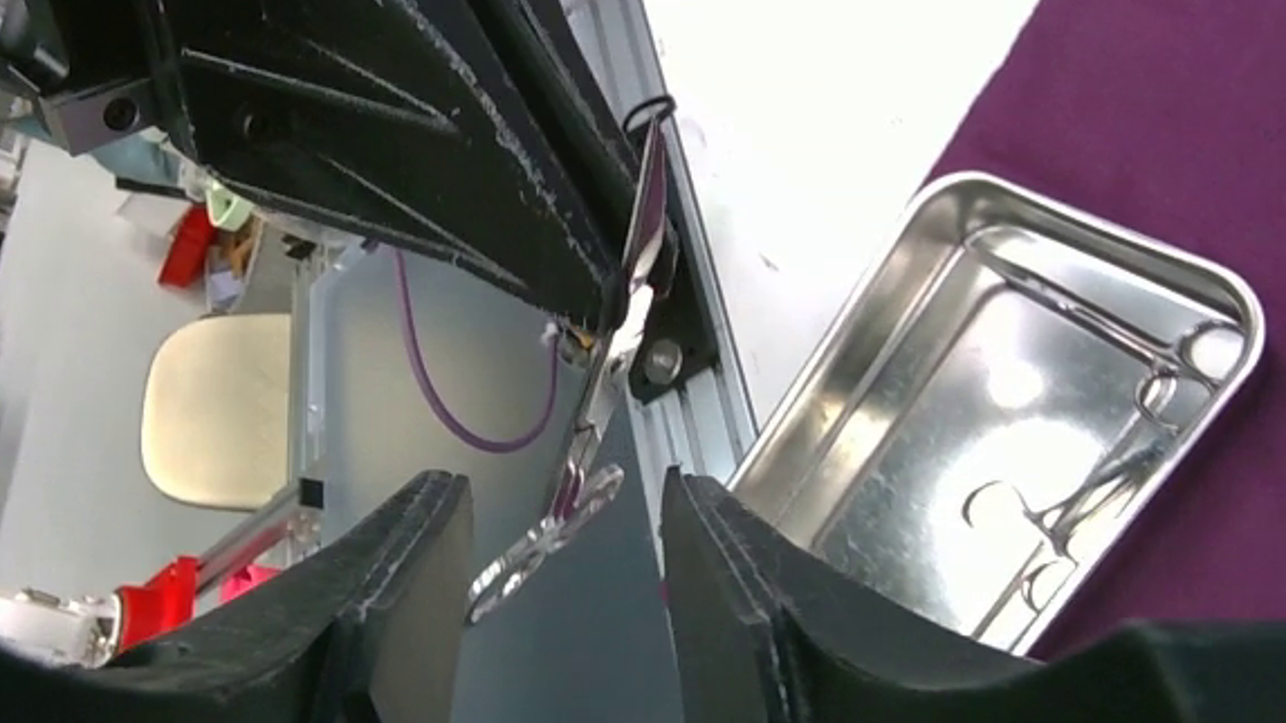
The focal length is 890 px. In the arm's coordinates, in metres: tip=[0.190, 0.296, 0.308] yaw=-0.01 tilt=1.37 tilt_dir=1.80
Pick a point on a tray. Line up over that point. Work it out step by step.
Tray: pixel (1017, 376)
Where the gripper would land: (1149, 615)
Offset right in the image ≈ -0.030 m
Offset up in the image ≈ 0.108 m
Image right, in the arm's axes = (cos(yaw), sin(yaw)) = (cos(-0.01), sin(-0.01)) = (1.000, -0.010)
Image up, in the arm's axes = (-sin(yaw), cos(yaw)) = (0.010, 1.000)
Move = offset right · image right + offset up · image up = -0.030 · (1.000, -0.010) + 0.108 · (0.010, 1.000) = (-0.029, 0.108) m
New position = tip + move = (0.190, 0.296) + (-0.029, 0.108) = (0.161, 0.404) m
Distance to move = √((-0.029)² + 0.108²) = 0.112 m
Lined up before the move (within 0.02 m)? 0.112 ≥ 0.02, so no
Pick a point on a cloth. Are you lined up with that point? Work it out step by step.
Cloth: pixel (1138, 106)
Where the gripper would land: (1149, 615)
Offset right in the image ≈ 0.044 m
Offset up in the image ≈ 0.214 m
Image right, in the arm's axes = (cos(yaw), sin(yaw)) = (cos(-0.01), sin(-0.01)) = (1.000, -0.010)
Image up, in the arm's axes = (-sin(yaw), cos(yaw)) = (0.010, 1.000)
Move = offset right · image right + offset up · image up = 0.044 · (1.000, -0.010) + 0.214 · (0.010, 1.000) = (0.046, 0.214) m
New position = tip + move = (0.190, 0.296) + (0.046, 0.214) = (0.236, 0.510) m
Distance to move = √(0.046² + 0.214²) = 0.219 m
Lined up (within 0.02 m)? 0.219 ≥ 0.02, so no
